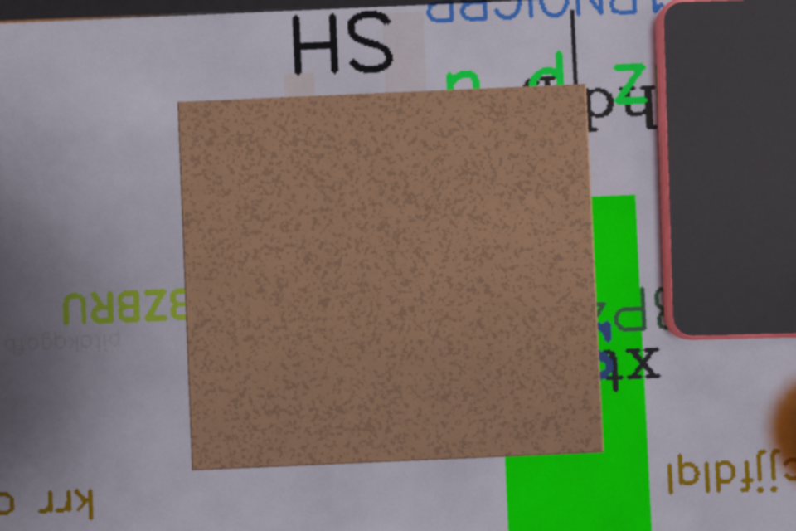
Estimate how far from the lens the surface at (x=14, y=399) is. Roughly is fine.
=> 42 centimeters
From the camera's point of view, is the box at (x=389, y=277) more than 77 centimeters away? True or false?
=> false
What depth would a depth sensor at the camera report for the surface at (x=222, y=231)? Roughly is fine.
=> 37 centimeters
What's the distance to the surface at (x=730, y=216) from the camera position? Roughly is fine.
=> 42 centimeters
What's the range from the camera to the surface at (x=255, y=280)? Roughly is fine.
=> 37 centimeters
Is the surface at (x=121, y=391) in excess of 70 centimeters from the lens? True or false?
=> false
